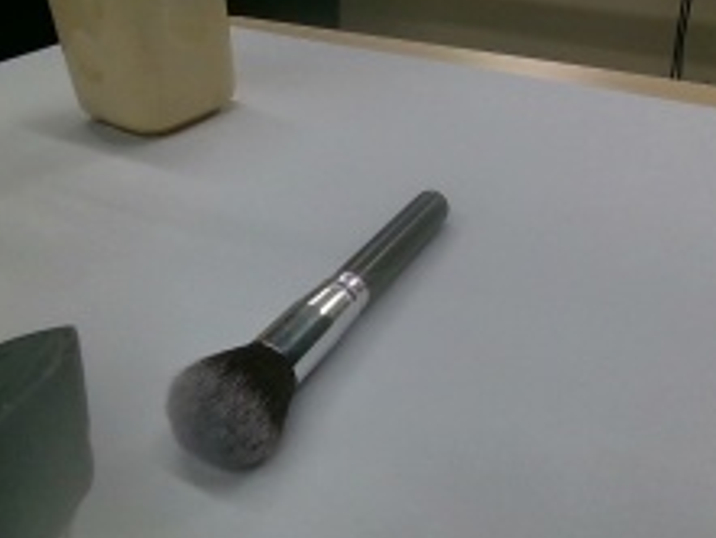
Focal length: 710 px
The cup at (137, 17) is how far from the camera?
[a] 15.2 inches
[b] 27.2 inches
[a] 15.2 inches
Point (286, 1) is how far from the camera?
[a] 111.4 inches
[b] 516.5 inches
[c] 51.7 inches
[d] 239.9 inches
[c] 51.7 inches
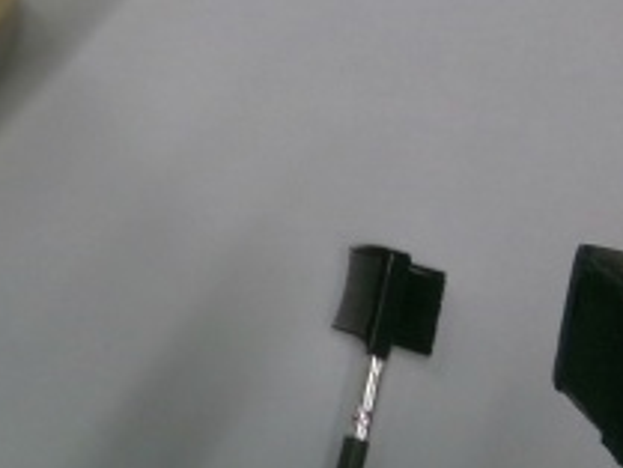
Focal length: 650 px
Point (609, 400) is how far from the camera?
[a] 3.5 inches
[b] 2.1 inches
[a] 3.5 inches
The small brush at (362, 412) is how far from the camera?
[a] 10.3 inches
[b] 26.3 inches
[c] 16.5 inches
[d] 6.5 inches
[d] 6.5 inches
